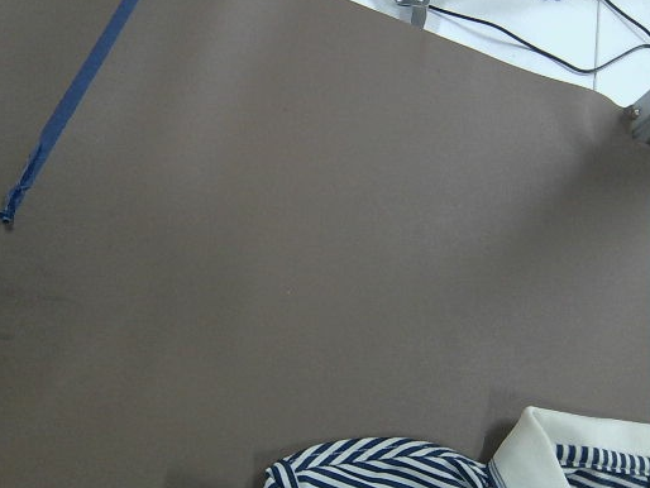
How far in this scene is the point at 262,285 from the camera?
1.075 ft

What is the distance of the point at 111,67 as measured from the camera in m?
0.362

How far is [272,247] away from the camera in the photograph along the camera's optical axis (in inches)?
13.36

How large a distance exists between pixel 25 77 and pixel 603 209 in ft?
1.261

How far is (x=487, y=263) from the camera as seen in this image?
1.222ft

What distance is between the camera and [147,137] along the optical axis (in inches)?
13.70

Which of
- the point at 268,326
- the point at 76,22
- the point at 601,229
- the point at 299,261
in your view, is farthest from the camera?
the point at 601,229

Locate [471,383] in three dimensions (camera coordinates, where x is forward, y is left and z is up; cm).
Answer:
(33.6, -8.3, -7.9)

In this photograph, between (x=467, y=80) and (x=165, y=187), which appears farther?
(x=467, y=80)

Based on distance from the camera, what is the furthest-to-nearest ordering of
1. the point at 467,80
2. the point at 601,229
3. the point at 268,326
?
the point at 467,80
the point at 601,229
the point at 268,326

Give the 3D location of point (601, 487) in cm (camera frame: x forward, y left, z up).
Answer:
(32.6, -15.1, -13.4)

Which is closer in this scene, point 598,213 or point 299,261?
point 299,261

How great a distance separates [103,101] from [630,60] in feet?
1.883

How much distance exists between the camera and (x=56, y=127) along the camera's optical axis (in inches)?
13.21

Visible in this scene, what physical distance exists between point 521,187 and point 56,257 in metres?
0.296

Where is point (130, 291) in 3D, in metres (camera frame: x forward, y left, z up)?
(0.307, 0.103, -0.025)

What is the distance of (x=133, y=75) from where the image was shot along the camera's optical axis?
36.4cm

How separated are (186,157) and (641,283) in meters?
0.306

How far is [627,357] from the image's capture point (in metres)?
0.371

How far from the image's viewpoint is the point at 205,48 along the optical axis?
386 mm

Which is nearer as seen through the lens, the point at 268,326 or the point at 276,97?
the point at 268,326

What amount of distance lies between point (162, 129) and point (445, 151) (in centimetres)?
18.6

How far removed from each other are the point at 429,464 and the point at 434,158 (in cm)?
19.6
